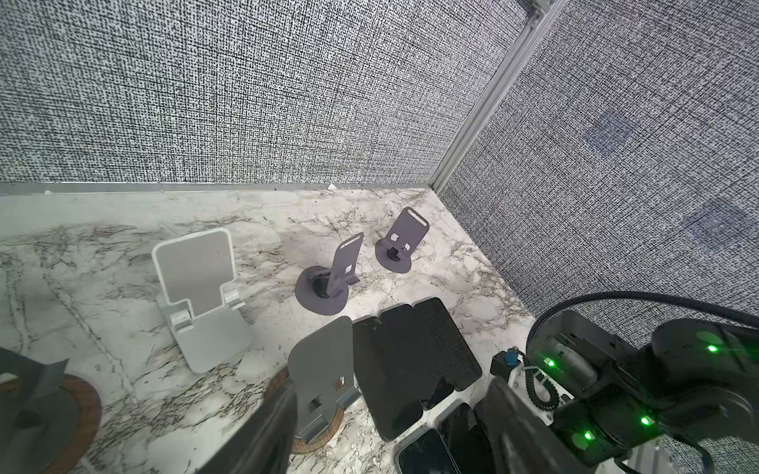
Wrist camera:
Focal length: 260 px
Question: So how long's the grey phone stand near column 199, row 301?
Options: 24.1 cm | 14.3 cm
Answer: 14.3 cm

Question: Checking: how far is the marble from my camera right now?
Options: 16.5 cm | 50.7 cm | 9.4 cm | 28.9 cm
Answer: 28.9 cm

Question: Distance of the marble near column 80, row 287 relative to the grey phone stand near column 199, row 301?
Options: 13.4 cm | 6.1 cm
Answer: 13.4 cm

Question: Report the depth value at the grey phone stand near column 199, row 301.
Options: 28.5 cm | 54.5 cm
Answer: 28.5 cm

